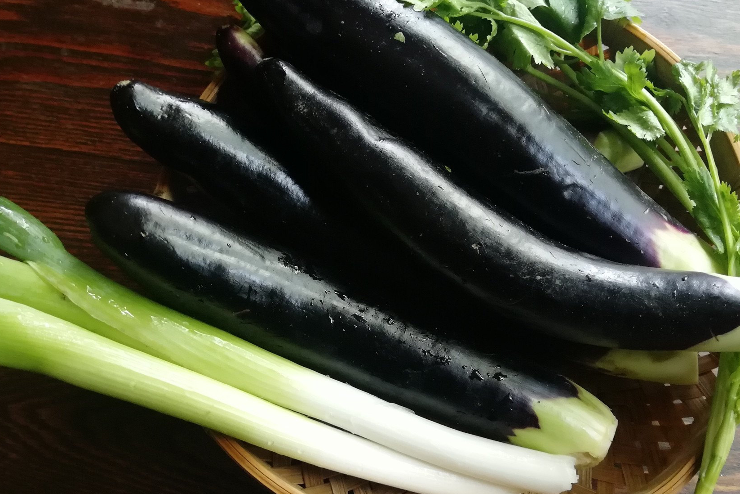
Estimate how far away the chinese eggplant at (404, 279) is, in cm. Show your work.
Edges: (110, 89), (679, 383)
Real size ≈ 31.8 cm
Size in the image = √((679 - 110)² + (383 - 89)²) = 640 px
Focal length ≈ 700 px
Distance = focal length × real size / size in the image = 700 × 31.8 / 640 = 34.8 cm
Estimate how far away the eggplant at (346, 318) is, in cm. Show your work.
Edges: (84, 214), (610, 445)
Real size ≈ 27.5 cm
Size in the image = √((610 - 84)² + (445 - 214)²) = 574 px
Distance = focal length × real size / size in the image = 700 × 27.5 / 574 = 33.5 cm
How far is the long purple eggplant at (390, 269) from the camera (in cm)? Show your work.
Edges: (112, 87), (687, 384)
Real size ≈ 32.1 cm
Size in the image = √((687 - 112)² + (384 - 87)²) = 647 px
Distance = focal length × real size / size in the image = 700 × 32.1 / 647 = 34.7 cm
